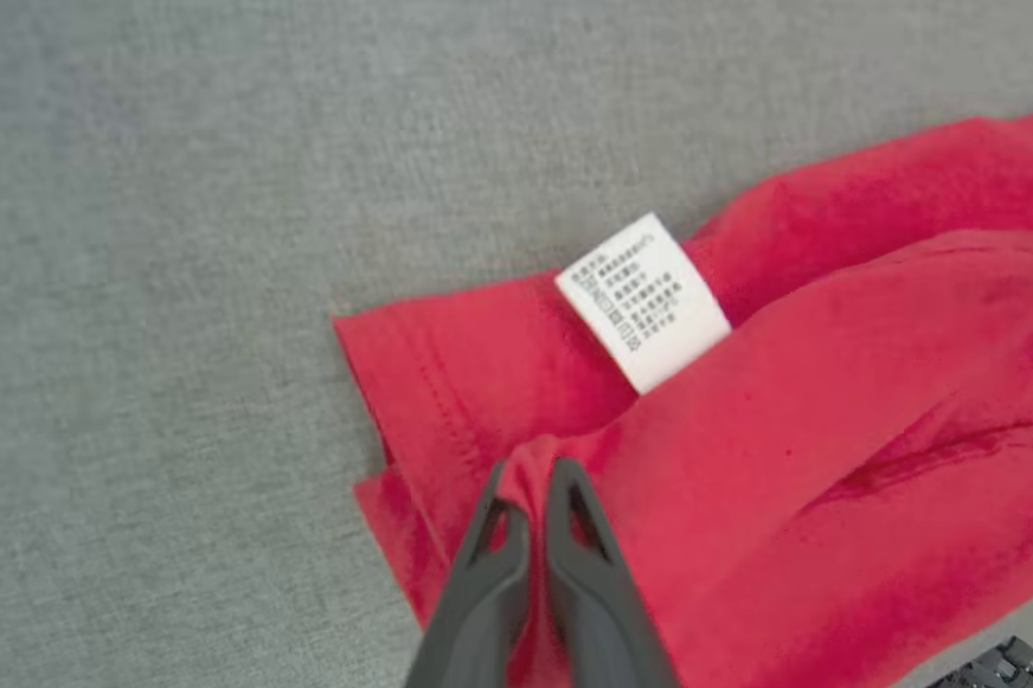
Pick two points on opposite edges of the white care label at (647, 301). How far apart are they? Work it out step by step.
Actual size ≈ 3.1 cm
Edge pixels: (597, 338), (695, 267)
Apparent size = √((695 - 597)² + (338 - 267)²) = 121 px
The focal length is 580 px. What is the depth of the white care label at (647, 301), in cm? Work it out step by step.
Depth = focal length · actual size / apparent size = 580 · 3.1 / 121 = 14.9 cm
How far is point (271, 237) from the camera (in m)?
0.13
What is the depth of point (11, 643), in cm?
11.8
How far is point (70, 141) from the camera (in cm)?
12.1
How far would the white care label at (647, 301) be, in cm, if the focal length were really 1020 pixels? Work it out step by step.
Depth = focal length · actual size / apparent size = 1020 · 3.1 / 121 = 26.1 cm
